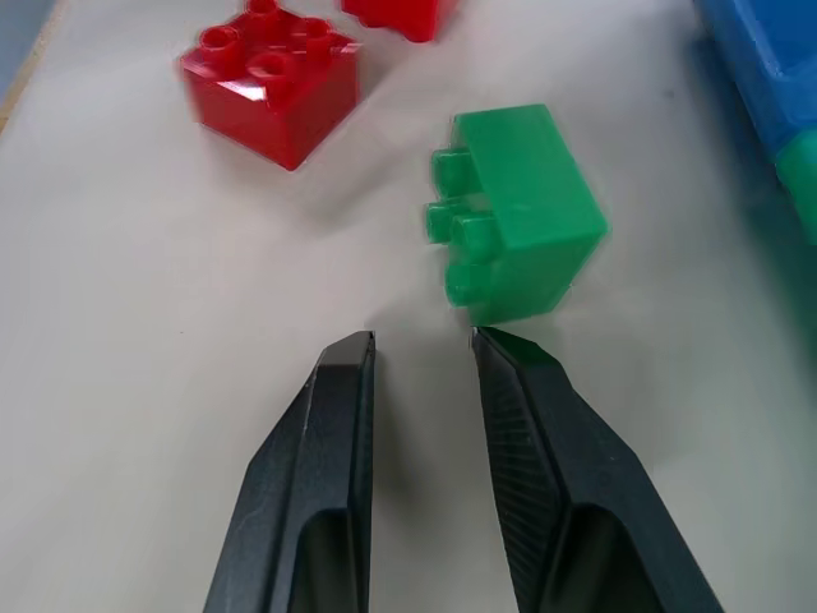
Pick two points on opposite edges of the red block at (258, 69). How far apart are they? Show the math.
True span ≈ 3.7 cm
Edge pixels: (199, 37), (345, 116)
Span in the image = √((345 − 199)² + (116 − 37)²) = 166 px
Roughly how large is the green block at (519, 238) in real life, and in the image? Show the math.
True span ≈ 4.2 cm
Edge pixels: (480, 112), (543, 312)
Span in the image = √((543 − 480)² + (312 − 112)²) = 210 px
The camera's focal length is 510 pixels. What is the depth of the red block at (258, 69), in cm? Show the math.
Depth = focal length × true span / span in the image = 510 × 3.7 / 166 = 11.4 cm
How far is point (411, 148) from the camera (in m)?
0.13
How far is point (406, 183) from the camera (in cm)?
12.4
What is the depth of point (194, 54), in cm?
11.1
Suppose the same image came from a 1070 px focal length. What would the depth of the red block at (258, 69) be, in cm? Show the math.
Depth = focal length × true span / span in the image = 1070 × 3.7 / 166 = 23.8 cm
